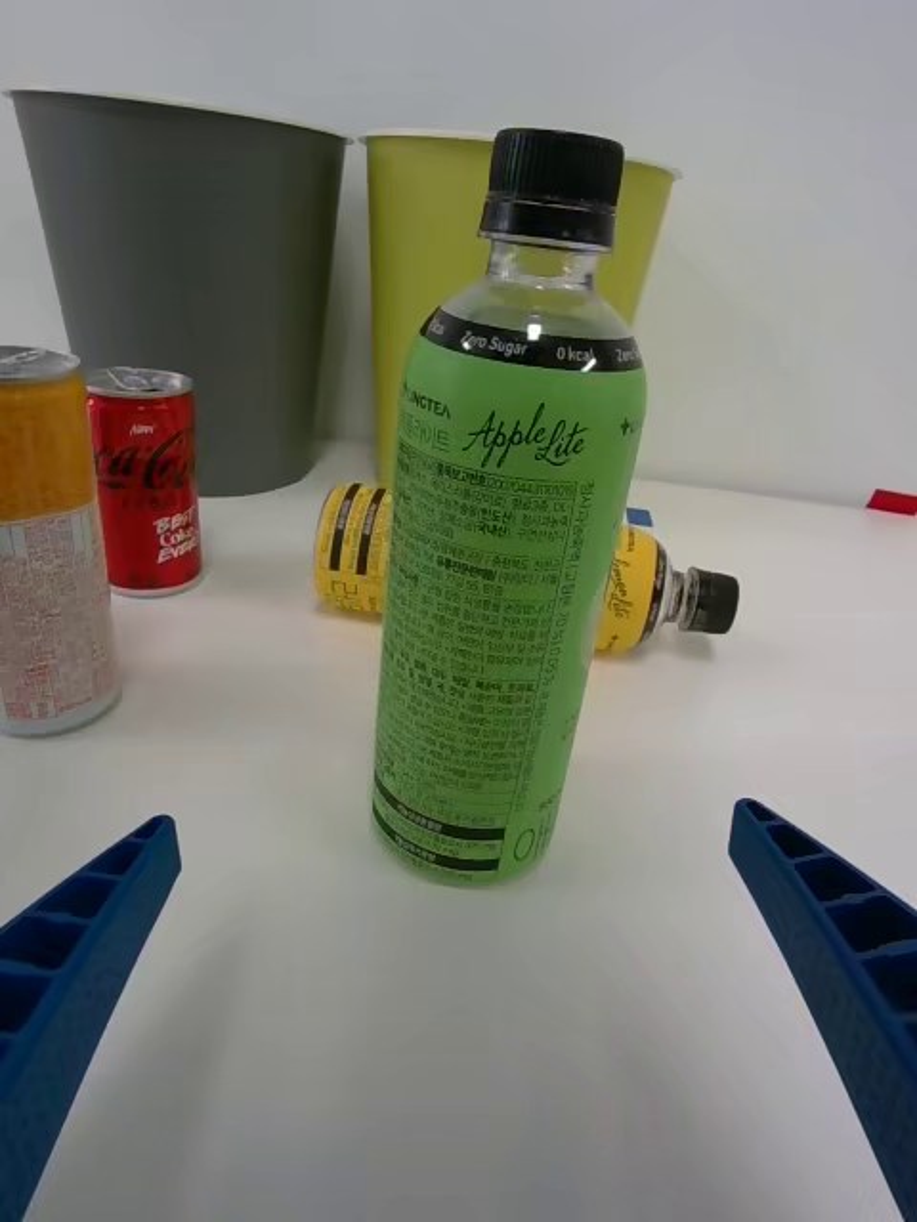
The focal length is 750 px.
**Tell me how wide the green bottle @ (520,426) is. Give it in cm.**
5.8 cm, roughly.

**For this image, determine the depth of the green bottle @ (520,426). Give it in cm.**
Close to 16.7 cm.

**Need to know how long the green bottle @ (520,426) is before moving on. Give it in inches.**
I'd say 8.0 in.

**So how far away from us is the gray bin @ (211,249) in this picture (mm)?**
Looks like 433 mm.

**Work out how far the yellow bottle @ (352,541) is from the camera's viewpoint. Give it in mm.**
Looks like 357 mm.

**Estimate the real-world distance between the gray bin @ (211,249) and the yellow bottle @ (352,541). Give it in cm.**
Straight line: 21.4 cm.

